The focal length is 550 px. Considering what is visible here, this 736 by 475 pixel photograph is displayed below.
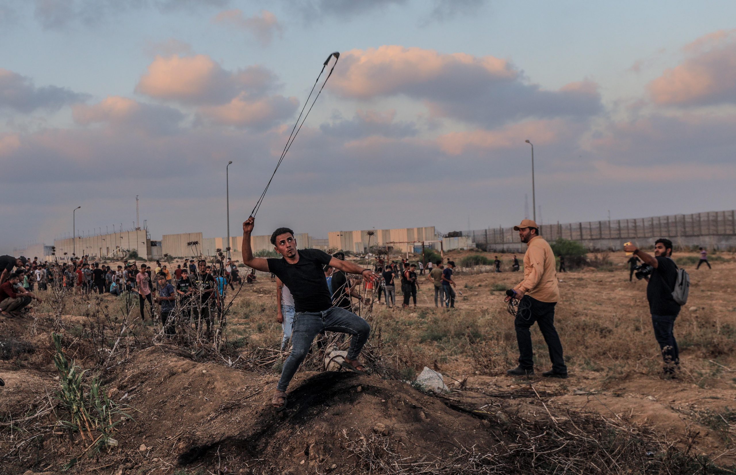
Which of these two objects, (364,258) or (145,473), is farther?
(364,258)

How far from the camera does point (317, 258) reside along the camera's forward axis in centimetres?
474

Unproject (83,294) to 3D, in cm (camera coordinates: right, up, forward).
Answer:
(-847, -169, 1633)

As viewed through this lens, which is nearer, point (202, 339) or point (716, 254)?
point (202, 339)

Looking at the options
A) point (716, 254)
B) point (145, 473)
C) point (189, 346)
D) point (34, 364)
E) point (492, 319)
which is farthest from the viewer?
point (716, 254)

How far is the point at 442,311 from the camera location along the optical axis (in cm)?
1612

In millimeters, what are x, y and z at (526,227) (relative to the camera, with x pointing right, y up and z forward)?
(2100, 132, 7277)

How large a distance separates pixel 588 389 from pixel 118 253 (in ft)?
190

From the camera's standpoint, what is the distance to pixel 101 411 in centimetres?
488

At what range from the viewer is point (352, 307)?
717 cm

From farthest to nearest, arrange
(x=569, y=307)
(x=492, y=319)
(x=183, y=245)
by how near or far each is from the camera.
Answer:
(x=183, y=245) → (x=569, y=307) → (x=492, y=319)

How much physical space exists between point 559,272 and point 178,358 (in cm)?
3006

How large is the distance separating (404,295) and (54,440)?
12993 millimetres

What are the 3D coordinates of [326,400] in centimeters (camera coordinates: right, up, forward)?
(-34, -136, 456)

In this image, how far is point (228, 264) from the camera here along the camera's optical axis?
404 inches

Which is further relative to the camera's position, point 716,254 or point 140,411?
point 716,254

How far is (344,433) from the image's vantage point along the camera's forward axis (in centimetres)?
414

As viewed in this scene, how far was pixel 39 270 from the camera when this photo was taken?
24.8 metres

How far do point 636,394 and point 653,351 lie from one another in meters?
2.61

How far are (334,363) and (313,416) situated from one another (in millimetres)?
1751

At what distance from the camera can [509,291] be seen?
6570mm

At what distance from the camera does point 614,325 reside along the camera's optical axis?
11.5 m

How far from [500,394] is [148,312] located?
951 centimetres
